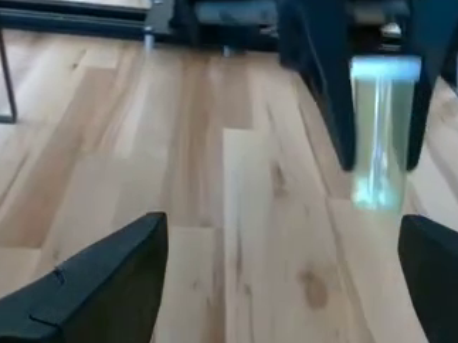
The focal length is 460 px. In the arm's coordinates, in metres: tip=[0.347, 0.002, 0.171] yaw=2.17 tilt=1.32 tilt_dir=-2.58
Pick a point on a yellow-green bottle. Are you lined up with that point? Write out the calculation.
Yellow-green bottle: at (382, 132)
Going straight down, the gripper lands: below the picture
Error right in the picture ~ 0.044 m
Error up in the picture ~ 0.077 m
Picture right, in the arm's axes = (cos(yaw), sin(yaw)) = (cos(2.17), sin(2.17)) = (-0.564, 0.826)
Picture up, in the arm's axes = (-sin(yaw), cos(yaw)) = (-0.826, -0.564)
Move = error right * picture right + error up * picture up = 0.044 * (-0.564, 0.826) + 0.077 * (-0.826, -0.564) = (-0.088, -0.007) m
New position = tip + move = (0.347, 0.002) + (-0.088, -0.007) = (0.259, -0.005) m
Distance to move = sqrt((-0.088)**2 + (-0.007)**2) = 0.088 m
Lined up (within 0.02 m)? 0.088 >= 0.02, so no
